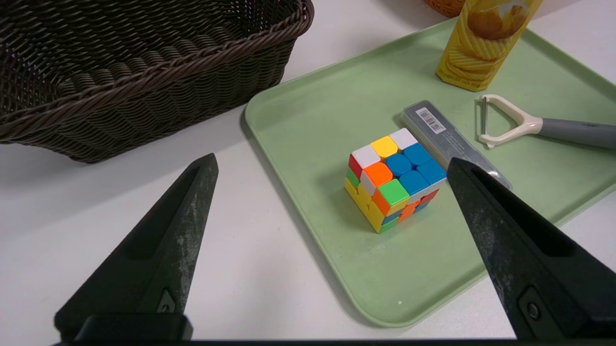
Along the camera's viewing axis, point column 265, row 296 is 246 millimetres out.
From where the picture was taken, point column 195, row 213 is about 99 millimetres away.
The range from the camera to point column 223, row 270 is 258 millimetres.
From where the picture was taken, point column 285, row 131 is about 329 millimetres away.
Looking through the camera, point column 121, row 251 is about 74 millimetres away.
